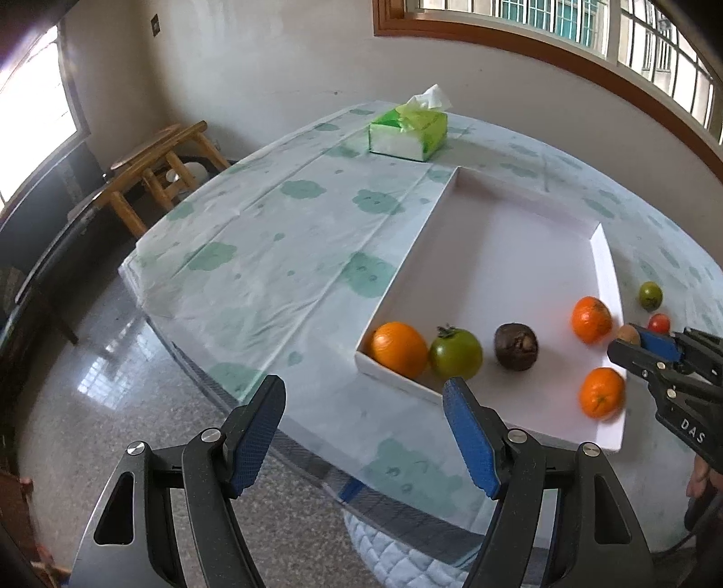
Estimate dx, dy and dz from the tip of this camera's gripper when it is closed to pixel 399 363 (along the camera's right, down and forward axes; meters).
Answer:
(0.022, 0.000, 0.034)

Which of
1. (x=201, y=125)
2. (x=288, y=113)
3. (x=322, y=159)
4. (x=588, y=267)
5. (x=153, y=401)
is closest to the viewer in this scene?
(x=588, y=267)

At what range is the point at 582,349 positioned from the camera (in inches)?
7.35

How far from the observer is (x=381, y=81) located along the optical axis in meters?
0.736

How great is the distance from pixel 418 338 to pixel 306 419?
3.65 inches

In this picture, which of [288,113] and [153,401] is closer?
[153,401]

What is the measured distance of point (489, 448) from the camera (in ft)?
0.221

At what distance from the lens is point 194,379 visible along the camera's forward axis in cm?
20.8

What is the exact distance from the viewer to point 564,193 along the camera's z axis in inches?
13.26

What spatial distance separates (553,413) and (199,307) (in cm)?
31.6

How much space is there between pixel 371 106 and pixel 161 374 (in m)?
1.157

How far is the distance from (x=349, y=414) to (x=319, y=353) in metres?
0.051

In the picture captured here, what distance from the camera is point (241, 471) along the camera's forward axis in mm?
65

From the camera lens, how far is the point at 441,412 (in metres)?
0.173

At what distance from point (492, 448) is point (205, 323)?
0.239 metres

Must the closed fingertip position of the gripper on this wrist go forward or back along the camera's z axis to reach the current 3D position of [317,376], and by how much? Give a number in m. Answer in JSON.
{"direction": "forward", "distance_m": 0.062}

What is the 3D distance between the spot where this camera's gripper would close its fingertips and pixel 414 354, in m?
0.048

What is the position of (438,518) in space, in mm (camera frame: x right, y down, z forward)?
(47, 132, 132)

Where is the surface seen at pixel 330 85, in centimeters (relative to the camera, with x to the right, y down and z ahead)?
(-12.9, -87.2, 83.7)

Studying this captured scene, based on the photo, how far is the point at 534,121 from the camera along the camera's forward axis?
570mm

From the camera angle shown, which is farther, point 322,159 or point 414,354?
point 322,159

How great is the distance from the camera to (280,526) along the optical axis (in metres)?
0.569

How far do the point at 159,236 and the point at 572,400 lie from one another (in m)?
0.502

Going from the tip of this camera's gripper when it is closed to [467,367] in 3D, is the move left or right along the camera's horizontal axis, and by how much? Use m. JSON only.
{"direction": "right", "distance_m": 0.065}

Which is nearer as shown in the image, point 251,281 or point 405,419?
point 405,419

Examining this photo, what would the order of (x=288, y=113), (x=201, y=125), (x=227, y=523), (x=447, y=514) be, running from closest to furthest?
(x=227, y=523), (x=447, y=514), (x=201, y=125), (x=288, y=113)

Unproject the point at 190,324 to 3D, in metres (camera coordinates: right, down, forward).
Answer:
(-0.160, 0.017, 0.221)
